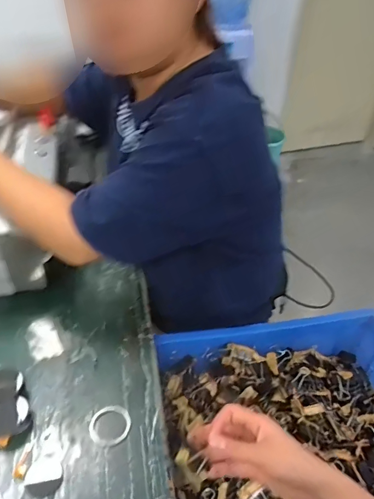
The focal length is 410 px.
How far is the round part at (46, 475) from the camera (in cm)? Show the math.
Edge pixels: (43, 457), (43, 497)
Physical size ≈ 4.6 cm
Apparent size = 497 − 457 = 40 px
Depth = focal length × physical size ÷ apparent size = 410 × 4.6 ÷ 40 = 47.1 cm
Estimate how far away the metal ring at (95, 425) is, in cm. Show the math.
Edge pixels: (88, 426), (131, 426)
Physical size ≈ 5.3 cm
Apparent size = 131 − 88 = 43 px
Depth = focal length × physical size ÷ apparent size = 410 × 5.3 ÷ 43 = 50.5 cm
